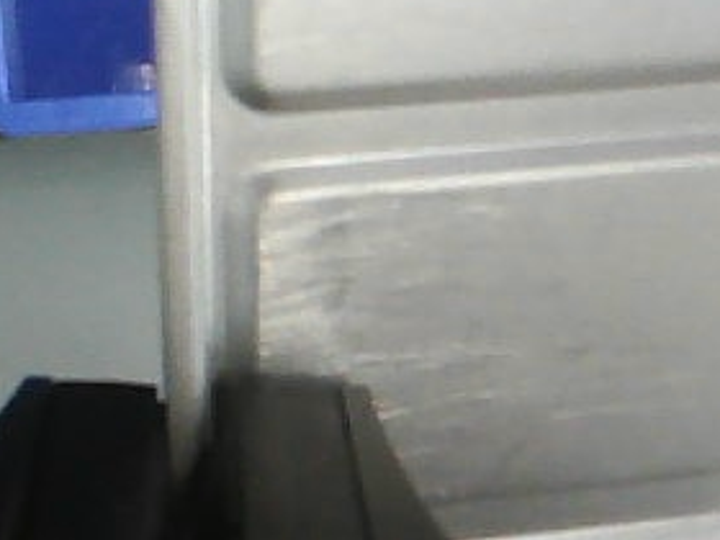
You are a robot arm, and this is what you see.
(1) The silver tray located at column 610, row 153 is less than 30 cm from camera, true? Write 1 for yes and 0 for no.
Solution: 1
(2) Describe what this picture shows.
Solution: A close-up view shows dark gripper fingers at the edge of a scuffed silver metal tray with recessed sections, with part of a blue object at the top left.
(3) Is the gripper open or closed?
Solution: The gripper is slightly open, with its fingers on either side of the tray's rim.
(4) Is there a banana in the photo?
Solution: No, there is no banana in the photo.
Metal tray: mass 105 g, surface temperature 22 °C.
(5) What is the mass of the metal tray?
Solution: The metal tray's mass is 105 g.
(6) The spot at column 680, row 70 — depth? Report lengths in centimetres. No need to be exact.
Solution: That's 13 cm.
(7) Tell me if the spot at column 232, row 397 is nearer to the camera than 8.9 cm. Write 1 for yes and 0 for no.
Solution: 0
